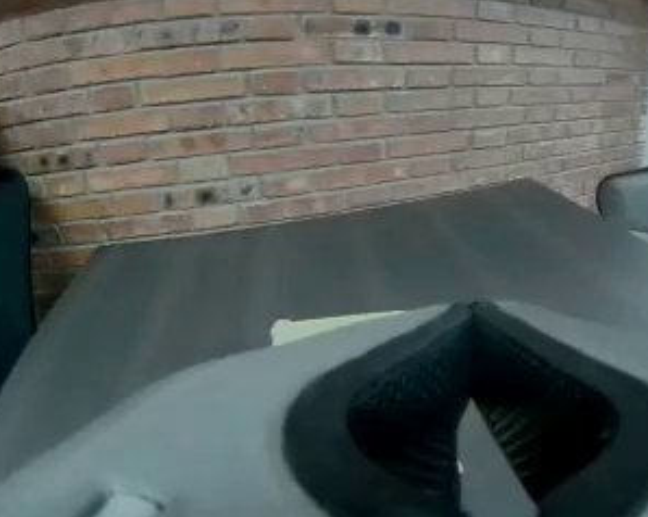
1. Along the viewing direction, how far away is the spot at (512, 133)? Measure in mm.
778 mm
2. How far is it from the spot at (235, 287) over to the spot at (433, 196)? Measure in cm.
53 cm
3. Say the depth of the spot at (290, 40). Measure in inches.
25 in
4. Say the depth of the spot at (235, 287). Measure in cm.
67 cm
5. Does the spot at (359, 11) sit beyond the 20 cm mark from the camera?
yes
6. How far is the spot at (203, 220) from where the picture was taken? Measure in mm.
843 mm
